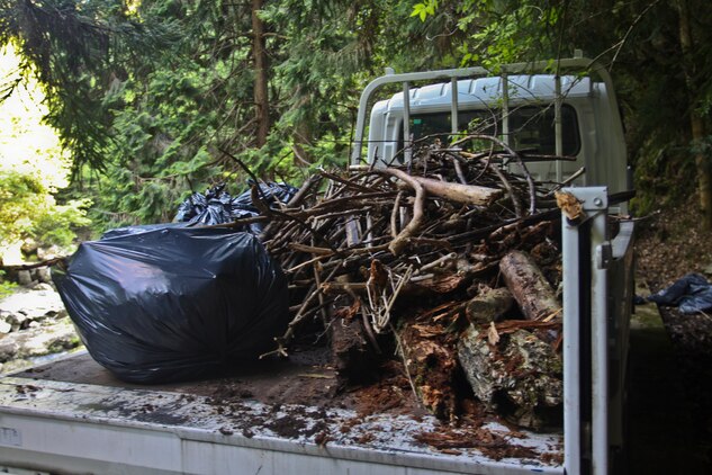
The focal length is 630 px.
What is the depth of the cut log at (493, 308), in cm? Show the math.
Endpoints: (466, 305), (513, 305)
True span ≈ 17.5 cm
Apparent span = 513 - 466 = 47 px
Depth = focal length × true span / apparent span = 630 × 17.5 / 47 = 234.6 cm
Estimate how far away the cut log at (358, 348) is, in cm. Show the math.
Endpoints: (342, 304), (359, 383)
True span ≈ 32.2 cm
Apparent span = √((359 - 342)² + (383 - 304)²) = 81 px
Depth = focal length × true span / apparent span = 630 × 32.2 / 81 = 250.4 cm
